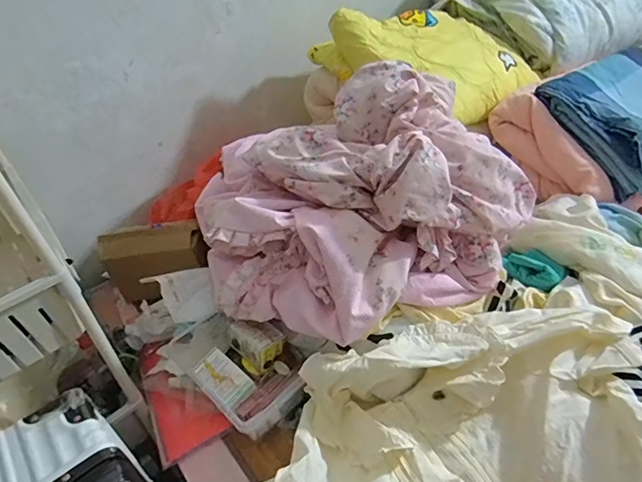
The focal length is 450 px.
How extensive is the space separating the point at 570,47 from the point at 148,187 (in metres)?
1.005

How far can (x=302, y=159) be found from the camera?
0.659 metres

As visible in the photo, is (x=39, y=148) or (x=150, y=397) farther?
(x=39, y=148)

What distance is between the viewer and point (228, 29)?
101.5 centimetres

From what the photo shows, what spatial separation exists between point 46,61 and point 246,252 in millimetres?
528

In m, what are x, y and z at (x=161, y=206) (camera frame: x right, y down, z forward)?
(-0.339, -0.073, 0.999)

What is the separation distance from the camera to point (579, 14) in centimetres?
100.8

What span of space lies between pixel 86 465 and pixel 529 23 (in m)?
1.135

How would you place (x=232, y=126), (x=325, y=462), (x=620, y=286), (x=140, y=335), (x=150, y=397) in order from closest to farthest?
(x=325, y=462) → (x=620, y=286) → (x=150, y=397) → (x=140, y=335) → (x=232, y=126)

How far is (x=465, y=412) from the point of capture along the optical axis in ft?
2.041

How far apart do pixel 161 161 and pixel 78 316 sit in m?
0.492

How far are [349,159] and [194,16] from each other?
0.567 metres

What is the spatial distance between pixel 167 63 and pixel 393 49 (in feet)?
1.550

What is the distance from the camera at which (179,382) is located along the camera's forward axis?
2.454 feet

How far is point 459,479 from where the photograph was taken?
563 millimetres

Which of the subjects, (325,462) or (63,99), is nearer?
(325,462)

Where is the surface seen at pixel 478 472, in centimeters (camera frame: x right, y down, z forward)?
(20.3, 29.7, 57.0)

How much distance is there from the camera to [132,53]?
928 mm

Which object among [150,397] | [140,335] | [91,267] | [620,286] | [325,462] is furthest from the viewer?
[91,267]

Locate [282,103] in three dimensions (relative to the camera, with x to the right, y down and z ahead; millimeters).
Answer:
(-96, -354, 1177)

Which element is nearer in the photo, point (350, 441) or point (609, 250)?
point (350, 441)

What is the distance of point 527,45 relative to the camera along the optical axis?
3.368 ft

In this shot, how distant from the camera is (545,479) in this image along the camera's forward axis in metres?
0.536
